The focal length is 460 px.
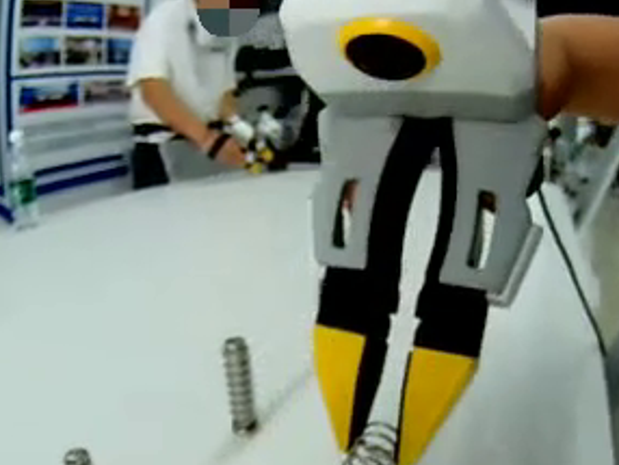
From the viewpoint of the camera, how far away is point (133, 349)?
0.350m

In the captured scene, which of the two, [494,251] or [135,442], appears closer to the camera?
[494,251]

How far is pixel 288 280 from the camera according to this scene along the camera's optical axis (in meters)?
0.501

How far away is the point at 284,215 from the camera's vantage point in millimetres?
844

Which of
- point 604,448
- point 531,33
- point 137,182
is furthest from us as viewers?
point 137,182

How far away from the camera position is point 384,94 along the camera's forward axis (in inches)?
5.69

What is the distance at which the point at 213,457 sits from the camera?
224mm

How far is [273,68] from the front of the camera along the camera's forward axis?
2.428 metres

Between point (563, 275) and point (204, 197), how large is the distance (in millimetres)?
831

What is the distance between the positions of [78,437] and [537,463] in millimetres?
273

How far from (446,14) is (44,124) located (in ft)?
8.025

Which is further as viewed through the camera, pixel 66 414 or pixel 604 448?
pixel 66 414

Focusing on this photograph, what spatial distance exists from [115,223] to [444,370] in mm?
832

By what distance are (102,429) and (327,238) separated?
0.196m

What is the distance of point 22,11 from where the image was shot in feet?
5.833

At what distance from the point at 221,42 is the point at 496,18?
60.05 inches

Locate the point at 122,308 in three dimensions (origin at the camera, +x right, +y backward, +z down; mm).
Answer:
(-192, -436, 70)

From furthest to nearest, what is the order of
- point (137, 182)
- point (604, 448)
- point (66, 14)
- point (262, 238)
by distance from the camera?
point (66, 14), point (137, 182), point (262, 238), point (604, 448)

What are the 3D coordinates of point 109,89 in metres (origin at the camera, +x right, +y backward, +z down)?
(-1.132, -2.361, -0.852)

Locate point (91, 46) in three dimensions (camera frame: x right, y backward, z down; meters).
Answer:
(-1.201, -2.207, -1.081)

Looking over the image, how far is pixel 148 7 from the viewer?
249.6 cm

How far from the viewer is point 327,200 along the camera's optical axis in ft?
0.553

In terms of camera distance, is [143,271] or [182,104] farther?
[182,104]
